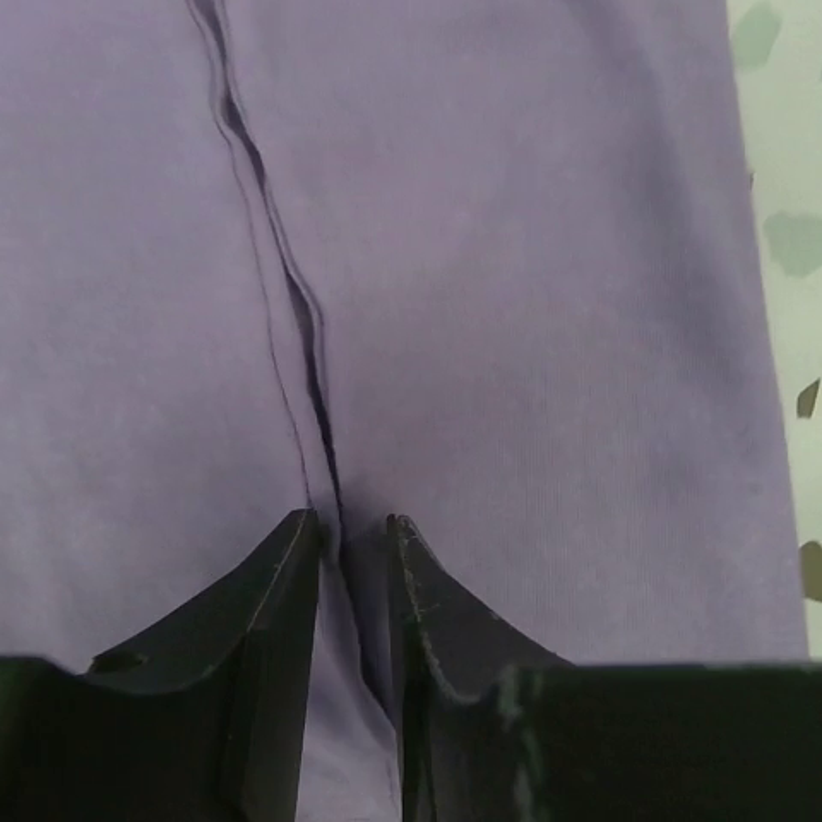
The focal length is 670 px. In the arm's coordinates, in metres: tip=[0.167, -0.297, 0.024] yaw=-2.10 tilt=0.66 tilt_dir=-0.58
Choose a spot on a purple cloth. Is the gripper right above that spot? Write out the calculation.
Purple cloth: at (500, 209)
Where the gripper would land: (350, 510)
Gap right in the image ≈ 0.034 m
Gap up in the image ≈ 0.070 m
Image right, in the arm's axes = (cos(yaw), sin(yaw)) = (cos(-2.10), sin(-2.10)) = (-0.505, -0.863)
Image up, in the arm's axes = (-sin(yaw), cos(yaw)) = (0.863, -0.505)
Move = gap right * image right + gap up * image up = 0.034 * (-0.505, -0.863) + 0.070 * (0.863, -0.505) = (0.043, -0.065) m
New position = tip + move = (0.167, -0.297) + (0.043, -0.065) = (0.210, -0.362) m
Length of the move = sqrt(0.043^2 + (-0.065)^2) = 0.078 m
Lined up (within 0.02 m)? 0.078 >= 0.02, so no
